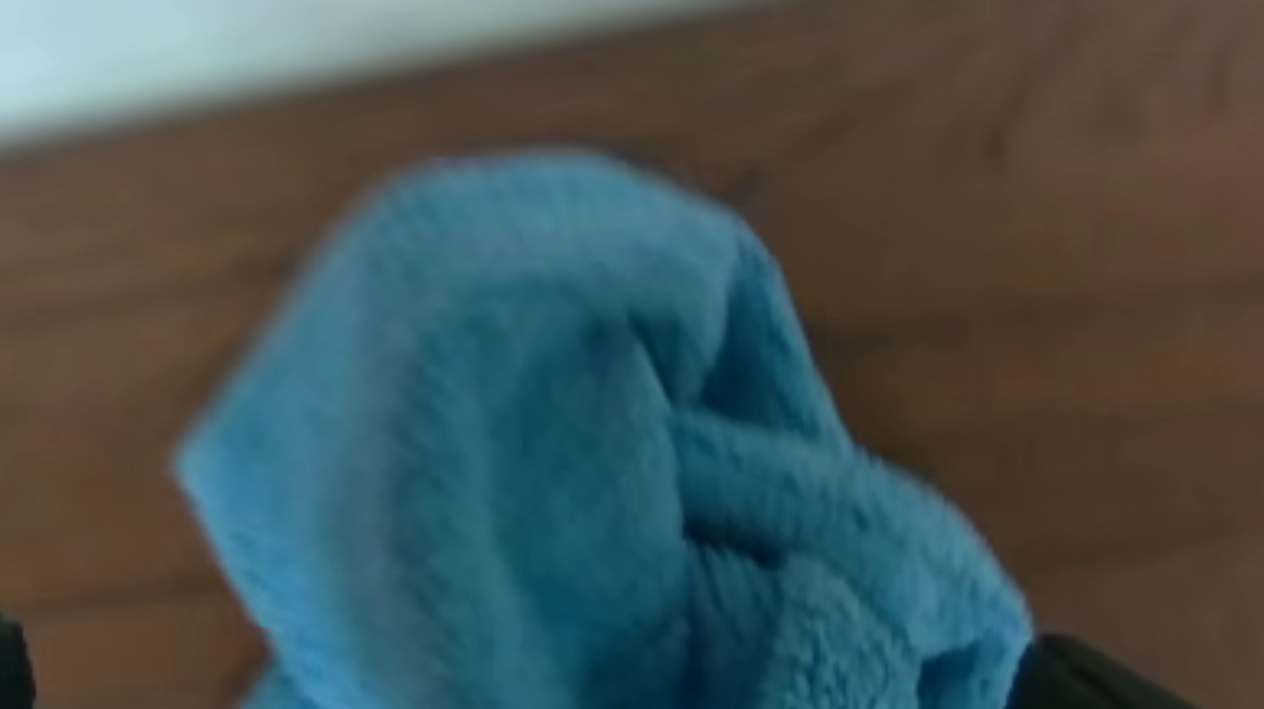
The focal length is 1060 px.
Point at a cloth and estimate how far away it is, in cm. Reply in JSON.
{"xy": [648, 632], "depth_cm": 16.8}
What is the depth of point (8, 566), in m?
0.22
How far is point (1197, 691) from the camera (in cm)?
21.6
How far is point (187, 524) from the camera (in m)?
0.22
